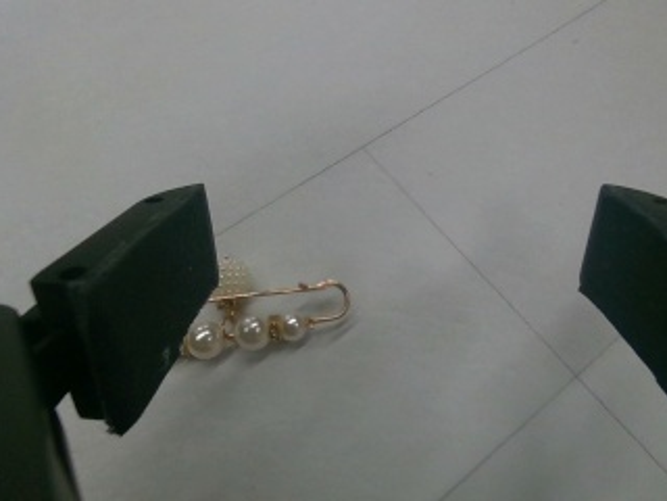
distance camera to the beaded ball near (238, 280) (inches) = 5.0
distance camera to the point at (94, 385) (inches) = 2.7
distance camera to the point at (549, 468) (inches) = 4.1
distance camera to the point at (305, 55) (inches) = 6.7
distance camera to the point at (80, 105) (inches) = 6.5
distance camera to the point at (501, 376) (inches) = 4.5
